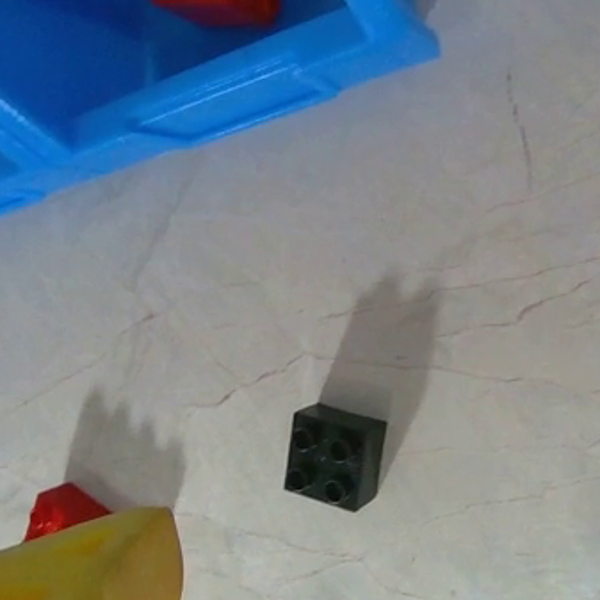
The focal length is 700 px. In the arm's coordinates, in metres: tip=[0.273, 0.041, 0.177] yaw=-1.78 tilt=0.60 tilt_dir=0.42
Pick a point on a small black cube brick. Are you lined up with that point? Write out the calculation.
Small black cube brick: pixel (337, 445)
Where the gripper would land, going straight down: (574, 384)
Error right in the picture: about -0.085 m
Error up in the picture: about -0.024 m
Picture right, in the arm's axes = (cos(yaw), sin(yaw)) = (cos(-1.78), sin(-1.78)) = (-0.208, -0.978)
Picture up, in the arm's axes = (-sin(yaw), cos(yaw)) = (0.978, -0.208)
Move = error right * picture right + error up * picture up = -0.085 * (-0.208, -0.978) + (-0.024) * (0.978, -0.208) = (-0.006, 0.088) m
Goal = tip + move = (0.273, 0.041) + (-0.006, 0.088) = (0.267, 0.129) m
Length of the move = sqrt((-0.006)^2 + 0.088^2) = 0.088 m
Lined up (within 0.02 m)? 0.088 >= 0.02, so no
